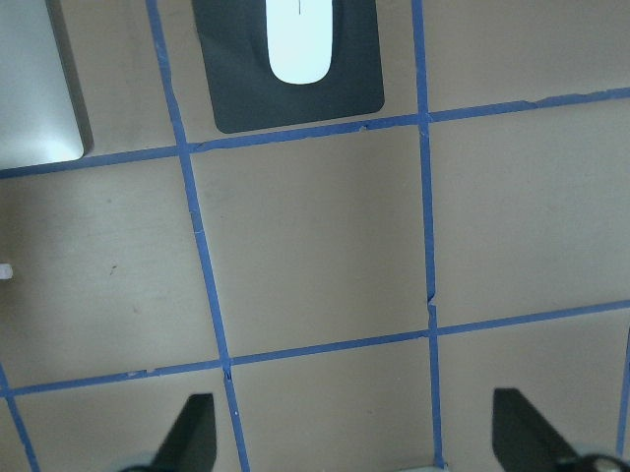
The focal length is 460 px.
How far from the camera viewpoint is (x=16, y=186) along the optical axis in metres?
0.444

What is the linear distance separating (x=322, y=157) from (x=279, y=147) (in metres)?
0.044

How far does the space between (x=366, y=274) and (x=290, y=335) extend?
10.9cm

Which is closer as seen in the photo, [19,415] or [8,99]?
[8,99]

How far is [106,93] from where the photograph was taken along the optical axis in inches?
16.73

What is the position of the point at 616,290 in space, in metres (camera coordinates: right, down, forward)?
(0.343, 0.062, 0.522)

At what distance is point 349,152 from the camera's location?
0.457 meters

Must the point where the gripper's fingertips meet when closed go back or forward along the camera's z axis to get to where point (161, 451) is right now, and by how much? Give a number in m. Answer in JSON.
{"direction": "back", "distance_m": 0.048}

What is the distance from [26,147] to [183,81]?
0.161 metres

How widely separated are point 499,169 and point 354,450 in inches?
14.66

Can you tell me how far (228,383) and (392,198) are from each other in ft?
0.911

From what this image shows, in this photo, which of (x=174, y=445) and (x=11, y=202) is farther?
(x=11, y=202)

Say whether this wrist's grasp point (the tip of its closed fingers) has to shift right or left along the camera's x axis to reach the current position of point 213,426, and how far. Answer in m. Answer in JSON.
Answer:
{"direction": "left", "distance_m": 0.044}

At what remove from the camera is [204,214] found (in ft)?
1.524

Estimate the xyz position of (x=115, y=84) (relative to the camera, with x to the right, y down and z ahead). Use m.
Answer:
(-0.186, -0.141, 0.423)

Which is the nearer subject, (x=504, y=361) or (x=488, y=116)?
(x=488, y=116)

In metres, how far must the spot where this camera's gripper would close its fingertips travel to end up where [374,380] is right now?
0.394

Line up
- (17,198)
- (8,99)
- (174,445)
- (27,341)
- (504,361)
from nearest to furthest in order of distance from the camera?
(174,445)
(8,99)
(17,198)
(27,341)
(504,361)

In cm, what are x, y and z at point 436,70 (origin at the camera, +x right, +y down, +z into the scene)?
(11.5, -15.9, 43.9)

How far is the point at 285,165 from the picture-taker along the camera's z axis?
17.95 inches

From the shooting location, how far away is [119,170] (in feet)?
1.465

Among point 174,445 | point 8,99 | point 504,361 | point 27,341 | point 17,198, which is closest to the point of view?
point 174,445

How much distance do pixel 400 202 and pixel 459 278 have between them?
112 millimetres

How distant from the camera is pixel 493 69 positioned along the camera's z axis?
1.452ft

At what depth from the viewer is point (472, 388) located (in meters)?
0.547

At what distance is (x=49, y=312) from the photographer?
48.4 centimetres

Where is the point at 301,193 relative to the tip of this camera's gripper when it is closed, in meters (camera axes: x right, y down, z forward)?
(-0.027, -0.101, 0.305)
